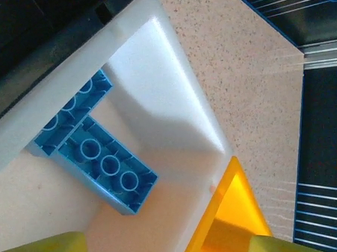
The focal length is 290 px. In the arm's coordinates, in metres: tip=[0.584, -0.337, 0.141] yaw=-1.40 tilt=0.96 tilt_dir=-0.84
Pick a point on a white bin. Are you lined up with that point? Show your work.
White bin: at (148, 61)
Where the gripper would land if lowered vertically: (14, 198)
Error right in the image ≈ 0.048 m
Error up in the image ≈ 0.078 m
Image right, in the arm's axes = (cos(yaw), sin(yaw)) = (cos(-1.40), sin(-1.40)) = (0.170, -0.985)
Image up, in the arm's axes = (-sin(yaw), cos(yaw)) = (0.985, 0.170)
Move = error right × image right + error up × image up = 0.048 × (0.170, -0.985) + 0.078 × (0.985, 0.170) = (0.085, -0.034) m
New position = tip + move = (0.584, -0.337) + (0.085, -0.034) = (0.669, -0.371) m
Length of the move = √(0.085² + (-0.034)²) = 0.092 m
Lined up (within 0.02 m)? 0.092 ≥ 0.02, so no
